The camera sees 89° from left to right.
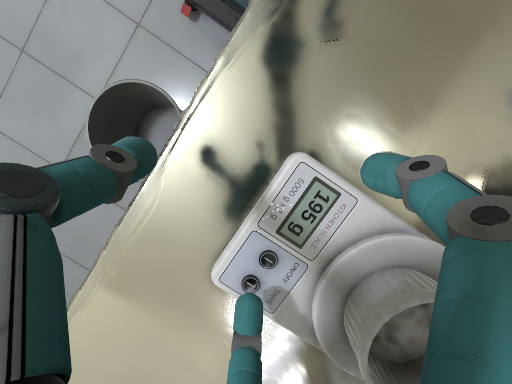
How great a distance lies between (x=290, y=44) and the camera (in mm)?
222

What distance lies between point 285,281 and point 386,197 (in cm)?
12.2

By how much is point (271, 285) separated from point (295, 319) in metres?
0.04

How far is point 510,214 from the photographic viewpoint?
76 mm

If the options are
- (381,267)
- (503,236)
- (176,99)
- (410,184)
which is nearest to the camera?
(503,236)

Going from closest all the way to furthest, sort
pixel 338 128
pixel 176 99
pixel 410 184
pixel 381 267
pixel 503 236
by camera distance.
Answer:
pixel 503 236 → pixel 410 184 → pixel 381 267 → pixel 338 128 → pixel 176 99

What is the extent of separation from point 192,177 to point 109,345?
202mm

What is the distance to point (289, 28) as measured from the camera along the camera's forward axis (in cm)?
22.0

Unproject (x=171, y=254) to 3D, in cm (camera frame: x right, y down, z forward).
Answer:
(-8.3, 6.1, 25.6)

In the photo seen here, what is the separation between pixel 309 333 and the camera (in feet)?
0.79

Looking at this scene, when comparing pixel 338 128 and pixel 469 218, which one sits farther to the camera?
pixel 338 128

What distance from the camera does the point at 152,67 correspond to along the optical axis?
0.94 m

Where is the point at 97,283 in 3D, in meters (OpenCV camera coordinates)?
(-0.160, 0.092, 0.262)

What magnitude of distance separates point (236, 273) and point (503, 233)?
0.629 feet

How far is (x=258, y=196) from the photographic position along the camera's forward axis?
0.803 ft

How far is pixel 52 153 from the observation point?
100.1 centimetres

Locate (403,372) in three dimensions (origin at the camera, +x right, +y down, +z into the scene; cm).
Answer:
(11.8, 14.4, 20.8)

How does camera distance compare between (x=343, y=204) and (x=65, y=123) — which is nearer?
(x=343, y=204)

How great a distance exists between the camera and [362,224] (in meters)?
0.22

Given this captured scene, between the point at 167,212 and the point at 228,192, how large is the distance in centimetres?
6.2

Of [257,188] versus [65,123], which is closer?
[257,188]

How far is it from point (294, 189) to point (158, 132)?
34.89 inches

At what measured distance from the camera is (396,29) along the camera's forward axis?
21.9 centimetres
